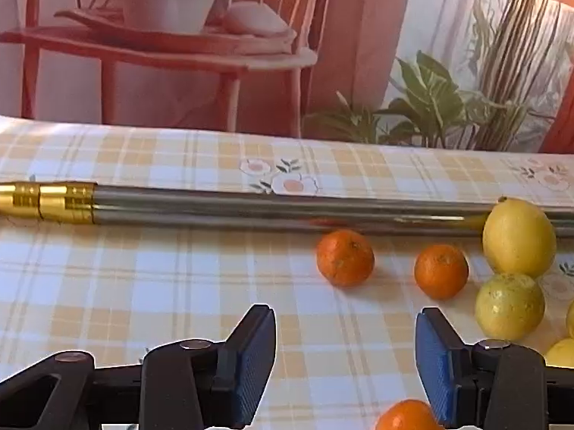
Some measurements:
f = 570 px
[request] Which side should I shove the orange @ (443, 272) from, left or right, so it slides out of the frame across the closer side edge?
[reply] left
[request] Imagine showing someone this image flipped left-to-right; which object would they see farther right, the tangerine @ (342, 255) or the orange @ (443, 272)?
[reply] the tangerine
